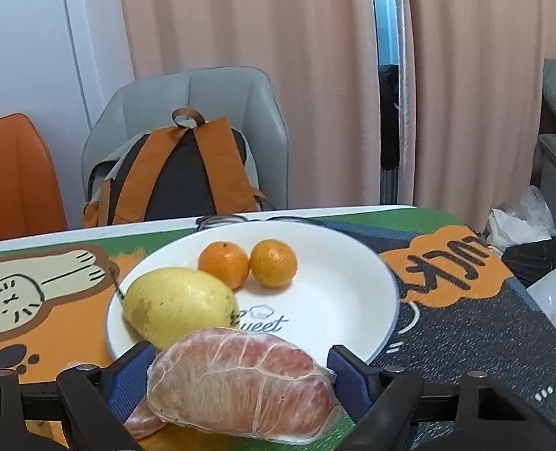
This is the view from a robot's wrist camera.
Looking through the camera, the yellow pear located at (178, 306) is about 0.222 m away.
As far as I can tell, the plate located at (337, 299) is 0.292 m from the camera.
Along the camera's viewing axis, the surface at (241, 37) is 1.324 m out.
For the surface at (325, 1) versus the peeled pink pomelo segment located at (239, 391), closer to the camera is the peeled pink pomelo segment located at (239, 391).
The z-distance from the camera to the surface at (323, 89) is 1.426 m.
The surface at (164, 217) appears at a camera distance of 0.647 m.
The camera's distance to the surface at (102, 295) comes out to 0.334 m.
